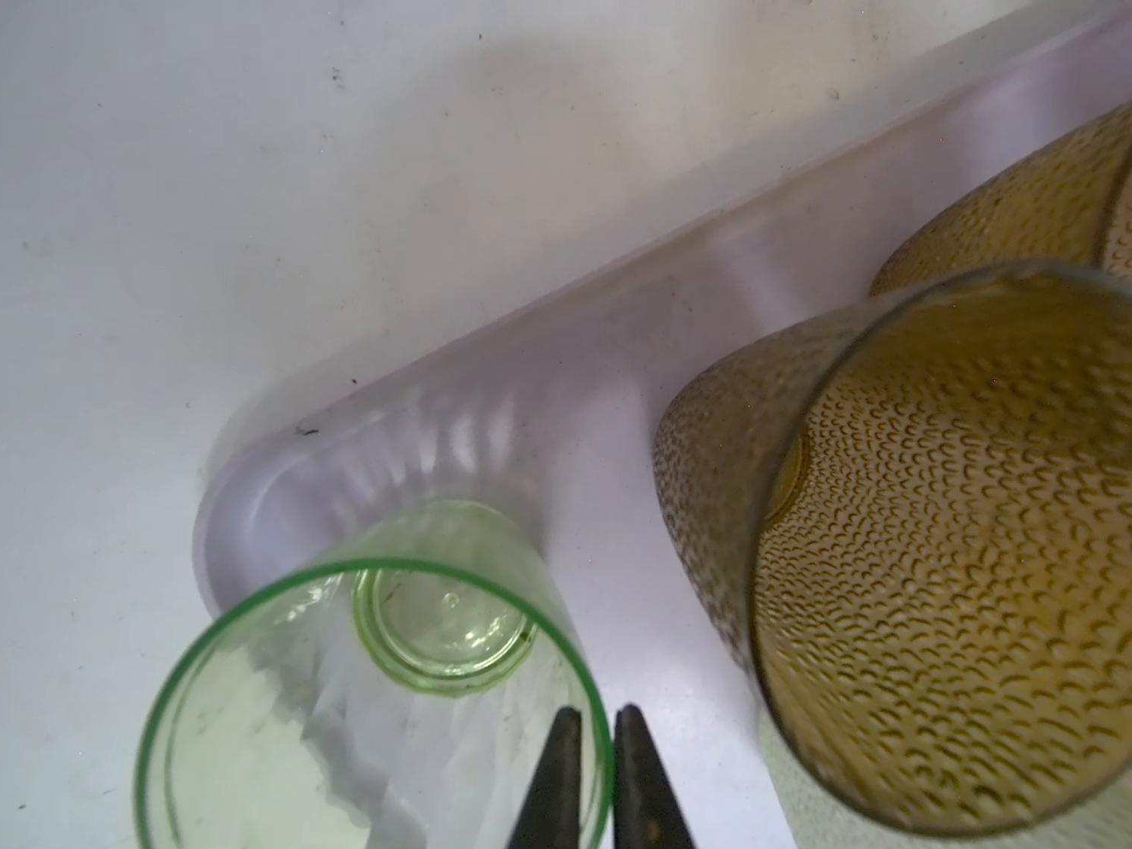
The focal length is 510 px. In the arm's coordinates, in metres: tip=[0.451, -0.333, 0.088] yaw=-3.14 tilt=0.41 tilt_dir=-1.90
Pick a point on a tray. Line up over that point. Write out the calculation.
Tray: pixel (516, 422)
Going straight down, the gripper lands at: (560, 592)
Offset right in the picture ≈ -0.014 m
Offset up in the picture ≈ 0.051 m
Picture right, in the arm's axes = (cos(yaw), sin(yaw)) = (cos(-3.14), sin(-3.14)) = (-1.000, -0.002)
Picture up, in the arm's axes = (-sin(yaw), cos(yaw)) = (0.002, -1.000)
Move = offset right × picture right + offset up × picture up = -0.014 × (-1.000, -0.002) + 0.051 × (0.002, -1.000) = (0.014, -0.051) m
New position = tip + move = (0.451, -0.333) + (0.014, -0.051) = (0.465, -0.384) m
Length of the move = √(0.014² + (-0.051)²) = 0.053 m
Lined up to begin with (within 0.02 m)? 0.053 ≥ 0.02, so no
